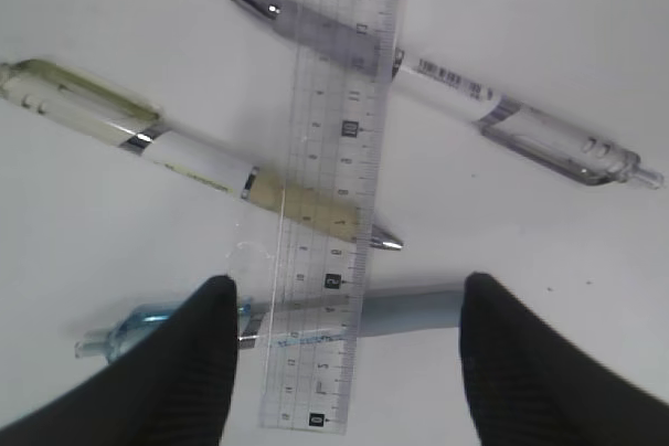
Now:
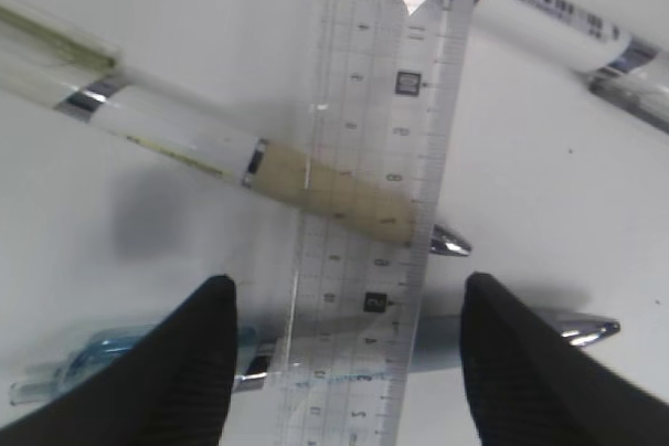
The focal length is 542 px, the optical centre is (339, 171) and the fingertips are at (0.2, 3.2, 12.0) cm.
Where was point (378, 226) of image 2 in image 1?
[333, 226]
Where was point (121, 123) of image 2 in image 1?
[162, 156]
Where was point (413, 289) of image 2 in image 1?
[359, 272]
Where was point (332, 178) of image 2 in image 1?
[301, 192]
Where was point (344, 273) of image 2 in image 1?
[310, 260]
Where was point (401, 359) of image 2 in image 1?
[352, 324]
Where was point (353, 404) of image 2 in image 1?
[319, 358]
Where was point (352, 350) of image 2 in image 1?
[317, 316]
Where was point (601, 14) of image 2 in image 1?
[480, 82]
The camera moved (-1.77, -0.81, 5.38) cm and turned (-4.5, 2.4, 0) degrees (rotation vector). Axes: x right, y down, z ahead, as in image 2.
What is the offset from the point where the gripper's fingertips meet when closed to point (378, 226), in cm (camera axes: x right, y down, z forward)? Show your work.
Match in image 1: (333, 226)
Lens distortion: small
Corrected for the turn = (333, 226) rotated by (4.5, -2.4, 0) degrees = (310, 183)
Disparity in x = 310 − 378 = -68 px
Pixels from centre = 310 − 339 = -29 px
Depth = (focal length × move right − pixels from centre × move ahead) / disparity = (542 × (-1.77) − (-29) × 5.38) / (-68) = (-959.34 − (-156.02)) / (-68) = -803.32 / (-68) = 11.8 cm
Right of the camera = (x − centre x) × depth / focal length = (378 − 339) × 11.8 / 542 = 0.8 cm
Down from the camera = (y − centre y) × depth / focal length = (226 − 171) × 11.8 / 542 = 1.2 cm
From the fingertips = (right, down, depth) − fingertips = (0.8, 1.2, 11.8) − (0.2, 3.2, 12.0) = (0.6, -2.0, -0.2) cm
Between the fingers? no
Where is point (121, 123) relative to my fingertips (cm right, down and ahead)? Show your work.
Match in image 1: (162, 156)
Lens distortion: small
Corrected for the turn = (162, 156) rotated by (4.5, -2.4, 0) degrees = (135, 113)
Disparity in x = 135 − 121 = 14 px
Pixels from centre = 135 − 339 = -204 px
Depth = (focal length × move right − pixels from centre × move ahead) / disparity = (542 × (-1.77) − (-204) × 5.38) / 14 = (-959.34 − (-1097.52)) / 14 = 138.18 / 14 = 9.9 cm
Right of the camera = (x − centre x) × depth / focal length = (121 − 339) × 9.9 / 542 = -4.0 cm
Down from the camera = (y − centre y) × depth / focal length = (123 − 171) × 9.9 / 542 = -0.9 cm
From the fingertips = (right, down, depth) − fingertips = (-4.0, -0.9, 9.9) − (0.2, 3.2, 12.0) = (-4.2, -4.1, -2.1) cm
Between the fingers? no
